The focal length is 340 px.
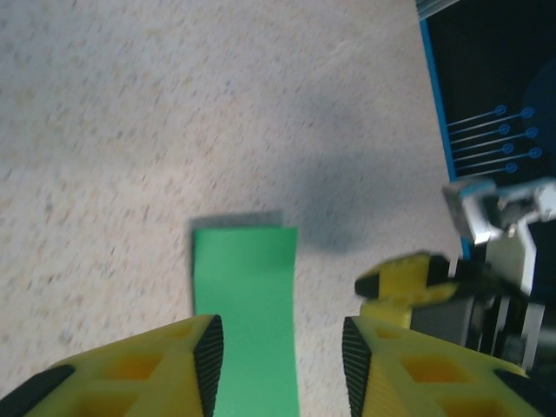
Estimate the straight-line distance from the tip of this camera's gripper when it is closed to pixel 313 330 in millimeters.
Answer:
245

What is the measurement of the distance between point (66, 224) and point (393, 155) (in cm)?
42.5

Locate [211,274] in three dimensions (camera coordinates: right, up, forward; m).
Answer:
(-0.049, -0.049, 0.249)

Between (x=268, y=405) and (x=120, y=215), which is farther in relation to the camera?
(x=268, y=405)

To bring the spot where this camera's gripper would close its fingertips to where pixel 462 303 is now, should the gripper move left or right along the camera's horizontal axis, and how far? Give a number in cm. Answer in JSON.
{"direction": "right", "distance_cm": 10.9}

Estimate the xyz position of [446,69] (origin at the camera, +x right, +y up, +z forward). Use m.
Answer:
(0.349, 0.288, 0.695)

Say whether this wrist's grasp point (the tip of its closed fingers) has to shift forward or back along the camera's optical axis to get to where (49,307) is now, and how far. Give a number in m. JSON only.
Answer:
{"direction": "forward", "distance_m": 0.088}

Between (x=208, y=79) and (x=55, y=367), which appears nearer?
(x=55, y=367)

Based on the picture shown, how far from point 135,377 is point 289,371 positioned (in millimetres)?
250

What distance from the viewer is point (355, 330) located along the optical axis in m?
0.080

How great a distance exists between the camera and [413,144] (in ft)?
1.790

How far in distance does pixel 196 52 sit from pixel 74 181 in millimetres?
143

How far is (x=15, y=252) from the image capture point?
174mm

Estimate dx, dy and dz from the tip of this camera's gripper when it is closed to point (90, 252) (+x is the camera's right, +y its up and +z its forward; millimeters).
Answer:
(-112, 8, 106)

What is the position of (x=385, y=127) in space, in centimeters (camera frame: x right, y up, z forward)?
(15.4, 11.6, 48.5)

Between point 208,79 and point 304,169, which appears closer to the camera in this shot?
point 208,79

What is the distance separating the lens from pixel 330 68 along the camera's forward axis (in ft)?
1.333

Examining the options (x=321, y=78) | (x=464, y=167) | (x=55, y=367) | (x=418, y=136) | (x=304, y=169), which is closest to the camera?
(x=55, y=367)

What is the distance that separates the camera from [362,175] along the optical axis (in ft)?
1.387

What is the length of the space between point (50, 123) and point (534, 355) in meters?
0.314

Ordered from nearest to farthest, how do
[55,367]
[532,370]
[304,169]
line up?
[55,367]
[532,370]
[304,169]

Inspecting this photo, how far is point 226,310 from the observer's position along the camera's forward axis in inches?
10.01

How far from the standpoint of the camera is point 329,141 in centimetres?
38.4

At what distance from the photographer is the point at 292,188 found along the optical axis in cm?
32.9

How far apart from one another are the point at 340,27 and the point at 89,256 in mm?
404

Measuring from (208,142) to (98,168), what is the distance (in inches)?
3.41

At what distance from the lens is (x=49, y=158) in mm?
191
